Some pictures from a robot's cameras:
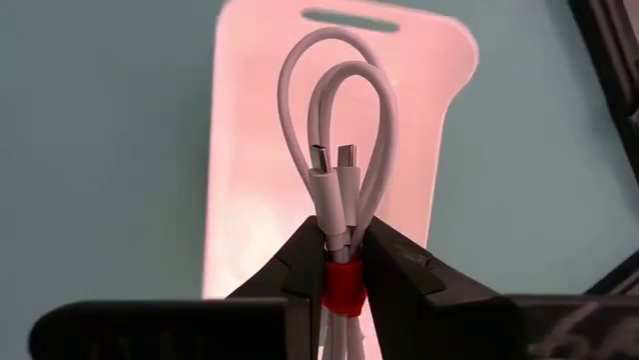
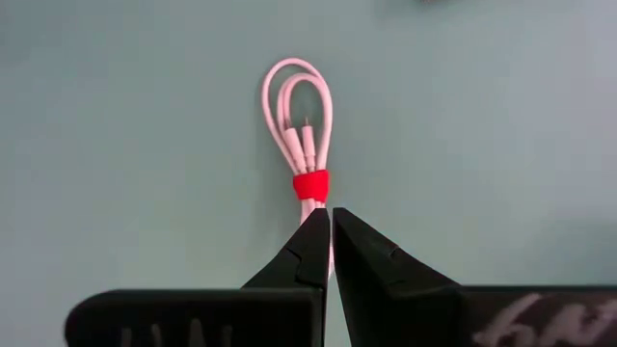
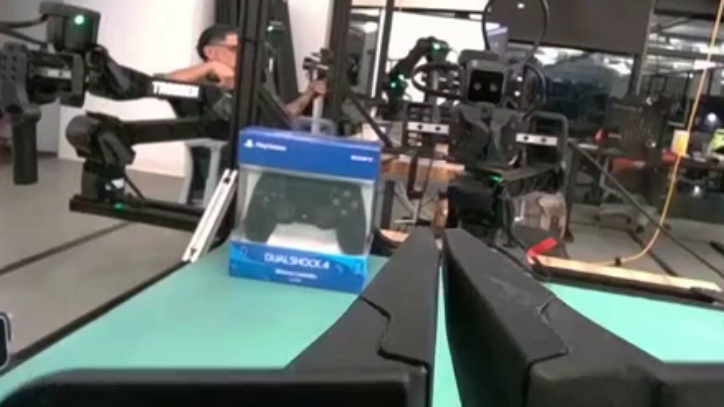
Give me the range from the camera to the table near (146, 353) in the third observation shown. roughly 51 cm
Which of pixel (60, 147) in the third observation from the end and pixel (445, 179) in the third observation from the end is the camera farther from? pixel (445, 179) in the third observation from the end
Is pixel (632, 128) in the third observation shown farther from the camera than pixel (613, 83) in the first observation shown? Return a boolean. true
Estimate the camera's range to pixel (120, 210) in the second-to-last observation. roughly 19 cm
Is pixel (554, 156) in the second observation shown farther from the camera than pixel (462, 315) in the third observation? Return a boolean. true
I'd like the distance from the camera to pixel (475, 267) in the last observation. roughly 9 cm
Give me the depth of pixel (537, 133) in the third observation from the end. roughly 28 cm
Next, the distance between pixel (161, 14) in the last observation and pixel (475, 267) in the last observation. roughly 500 cm
